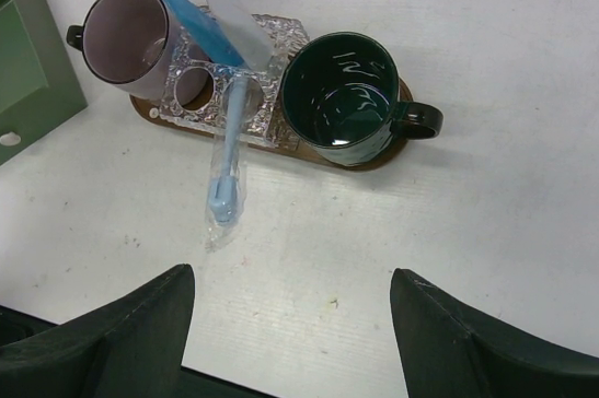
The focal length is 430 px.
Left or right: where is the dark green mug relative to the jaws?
Right
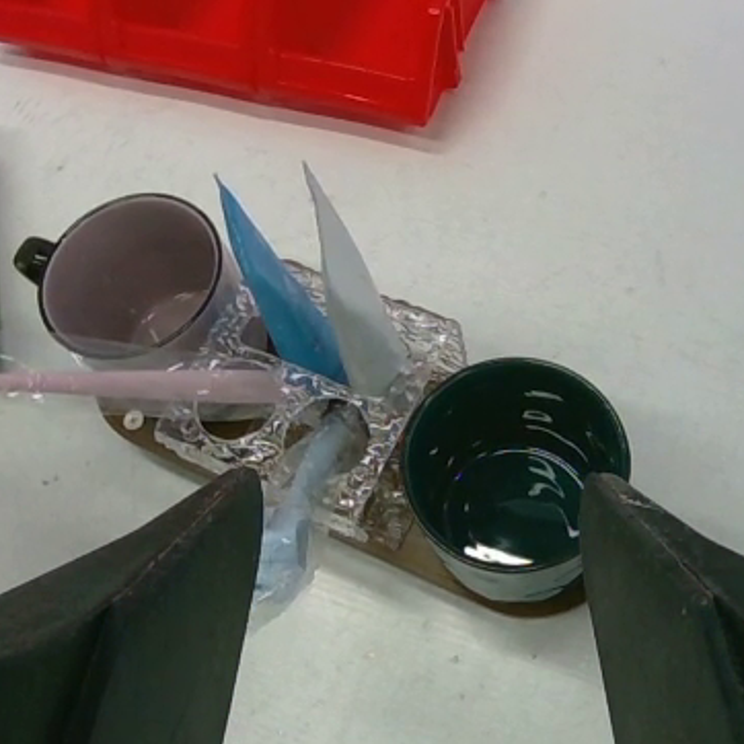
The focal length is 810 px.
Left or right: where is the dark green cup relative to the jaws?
Right
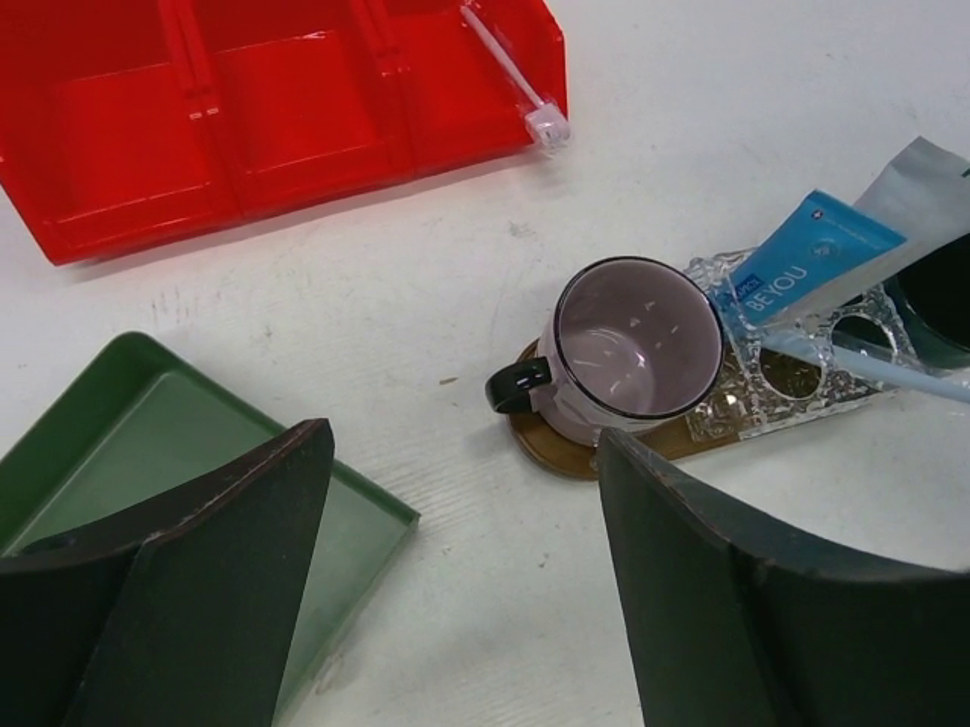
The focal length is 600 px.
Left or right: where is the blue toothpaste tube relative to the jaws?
Right
